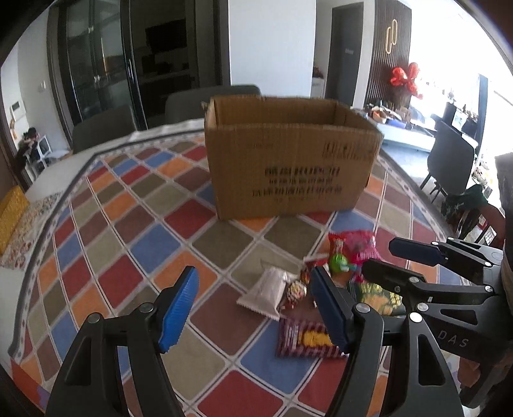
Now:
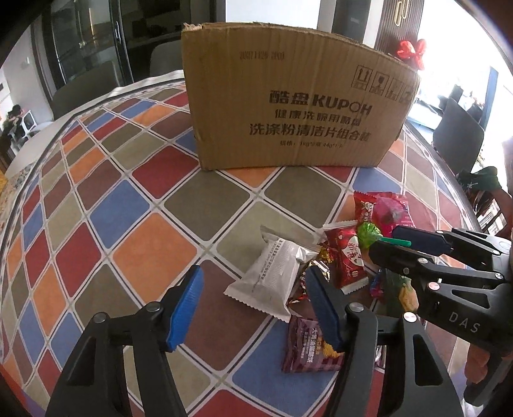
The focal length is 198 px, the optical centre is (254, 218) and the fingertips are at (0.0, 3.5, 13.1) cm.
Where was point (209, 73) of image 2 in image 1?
[224, 159]
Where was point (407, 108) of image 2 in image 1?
[370, 162]
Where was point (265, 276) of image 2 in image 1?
[262, 291]
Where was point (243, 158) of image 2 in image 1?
[249, 211]
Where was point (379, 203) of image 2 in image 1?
[350, 239]
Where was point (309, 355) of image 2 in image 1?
[293, 345]
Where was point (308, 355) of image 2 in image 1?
[292, 344]
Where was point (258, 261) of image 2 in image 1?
[258, 282]
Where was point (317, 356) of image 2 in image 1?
[299, 345]
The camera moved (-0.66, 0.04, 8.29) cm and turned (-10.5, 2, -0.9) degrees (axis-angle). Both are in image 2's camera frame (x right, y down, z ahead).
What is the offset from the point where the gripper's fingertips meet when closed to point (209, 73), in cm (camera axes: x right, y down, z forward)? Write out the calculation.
Match in image 1: (224, 159)
Lens distortion: too large to triangulate
Depth by eye ≈ 11.3 cm
Right of the camera ≈ -3.3 cm
Down from the camera ≈ -10.6 cm
From the fingertips = (right, down, depth) − fingertips = (-3.3, -10.6, 11.3) − (0.0, 3.5, 13.1) = (-3.3, -14.1, -1.8) cm
Is that point where the fingertips would close? no
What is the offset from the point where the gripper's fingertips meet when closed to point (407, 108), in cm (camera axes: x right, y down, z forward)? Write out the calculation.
Match in image 1: (370, 162)
Lens distortion: too large to triangulate
Depth by eye ≈ 13.6 cm
Right of the camera ≈ 16.1 cm
Down from the camera ≈ -11.6 cm
From the fingertips = (right, down, depth) − fingertips = (16.1, -11.6, 13.6) − (0.0, 3.5, 13.1) = (16.1, -15.1, 0.5) cm
Is that point where the fingertips would close? no
